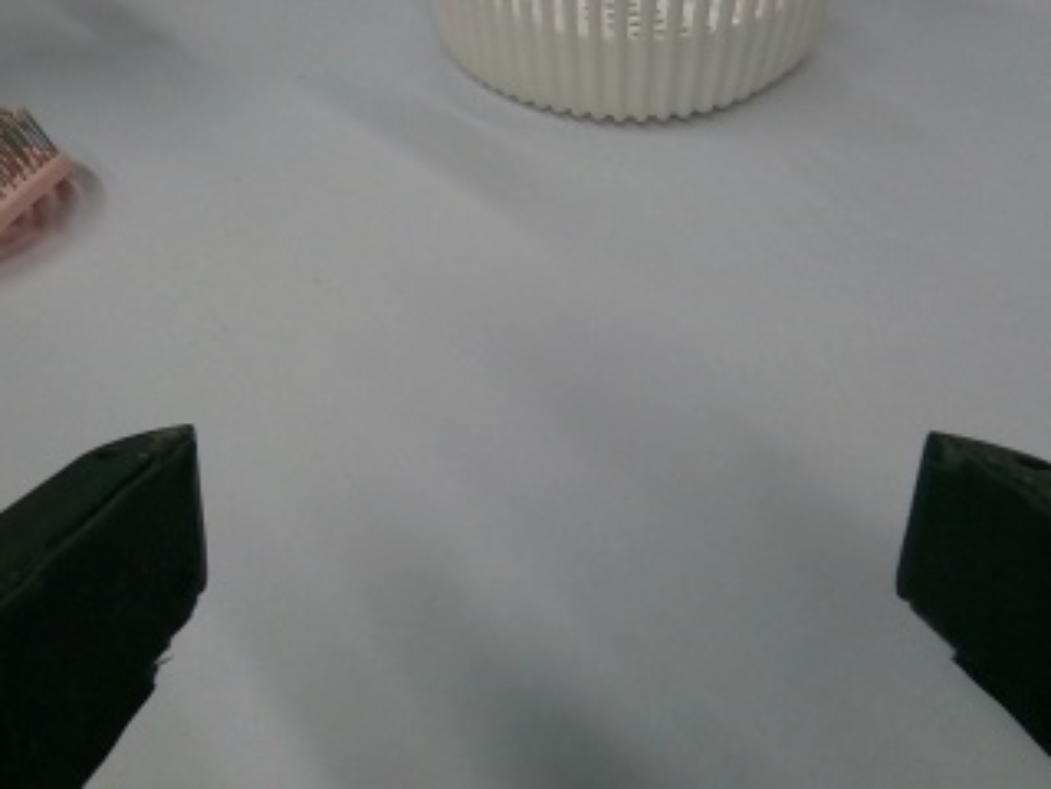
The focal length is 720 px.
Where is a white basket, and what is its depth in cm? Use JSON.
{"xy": [609, 57], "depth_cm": 22.4}
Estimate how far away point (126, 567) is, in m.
0.072
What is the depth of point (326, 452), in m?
0.183
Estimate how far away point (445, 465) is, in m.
0.176
